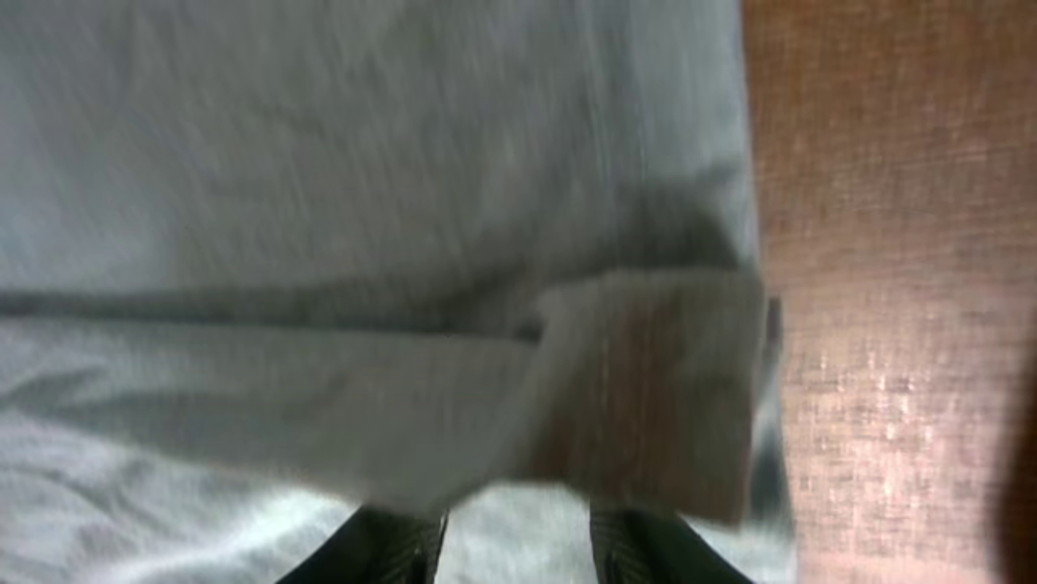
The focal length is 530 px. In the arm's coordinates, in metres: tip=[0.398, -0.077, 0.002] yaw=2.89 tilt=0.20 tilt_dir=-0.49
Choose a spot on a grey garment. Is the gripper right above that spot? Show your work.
Grey garment: at (379, 270)
Going straight down, the gripper lands at: (514, 476)
Gap right in the image ≈ -0.027 m
Gap up in the image ≈ 0.035 m
Image right, in the arm's axes = (cos(yaw), sin(yaw)) = (cos(2.89), sin(2.89)) = (-0.969, 0.249)
Image up, in the arm's axes = (-sin(yaw), cos(yaw)) = (-0.249, -0.969)
Move = gap right · image right + gap up · image up = -0.027 · (-0.969, 0.249) + 0.035 · (-0.249, -0.969) = (0.017, -0.041) m
Target = tip + move = (0.398, -0.077) + (0.017, -0.041) = (0.415, -0.118) m
Length of the move = √(0.017² + (-0.041)²) = 0.044 m
Lined up (within 0.02 m)? 0.044 ≥ 0.02, so no
